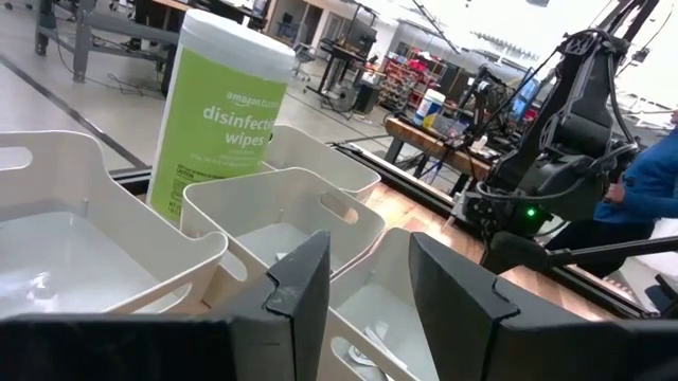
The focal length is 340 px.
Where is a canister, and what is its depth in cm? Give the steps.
Pixel: (217, 111)
Endpoints: (164, 111), (270, 133)
Apparent size = √((270 − 164)² + (133 − 111)²) = 108 px
True size ≈ 9.9 cm
Distance from the camera = focal length × true size / apparent size = 340 × 9.9 / 108 = 31.2 cm
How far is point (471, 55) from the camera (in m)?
4.660
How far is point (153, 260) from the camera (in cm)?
29.1
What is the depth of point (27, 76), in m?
2.522
